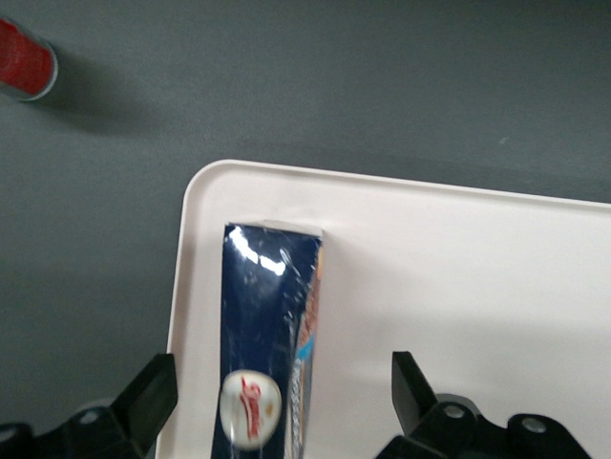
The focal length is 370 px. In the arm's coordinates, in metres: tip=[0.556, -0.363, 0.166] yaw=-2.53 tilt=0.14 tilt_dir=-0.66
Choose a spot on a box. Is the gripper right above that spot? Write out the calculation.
Box: pixel (269, 344)
Where the gripper would land: (287, 332)
Offset right in the image ≈ -0.009 m
Offset up in the image ≈ -0.006 m
Image right, in the arm's axes = (cos(yaw), sin(yaw)) = (cos(-2.53), sin(-2.53)) = (-0.819, -0.574)
Image up, in the arm's axes = (-sin(yaw), cos(yaw)) = (0.574, -0.819)
Move = offset right · image right + offset up · image up = -0.009 · (-0.819, -0.574) + (-0.006) · (0.574, -0.819) = (0.004, 0.010) m
Goal = tip + move = (0.556, -0.363) + (0.004, 0.010) = (0.560, -0.353) m
Length of the move = √(0.004² + 0.010²) = 0.011 m
Lined up (within 0.02 m)? 0.011 < 0.02, so yes
